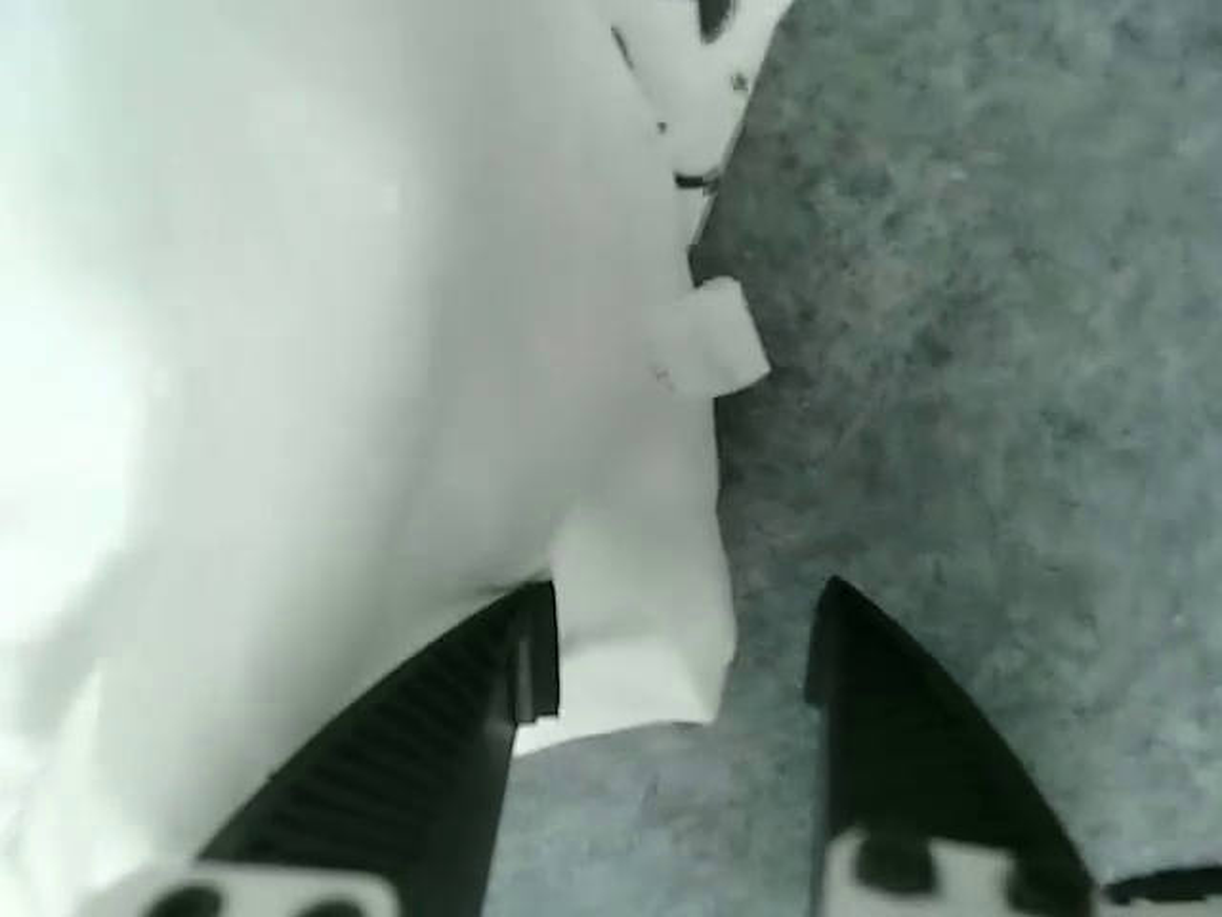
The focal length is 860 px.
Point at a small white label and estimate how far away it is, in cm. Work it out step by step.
Position in the image: (709, 346)
Opposite edges: (653, 362), (755, 324)
Size in pixels = √((755 - 653)² + (362 - 324)²) = 109 px
Real size ≈ 1.8 cm
Depth = focal length × real size / size in pixels = 860 × 1.8 / 109 = 14.2 cm
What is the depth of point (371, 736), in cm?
10.7
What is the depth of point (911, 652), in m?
0.120
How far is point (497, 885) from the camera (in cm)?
17.3
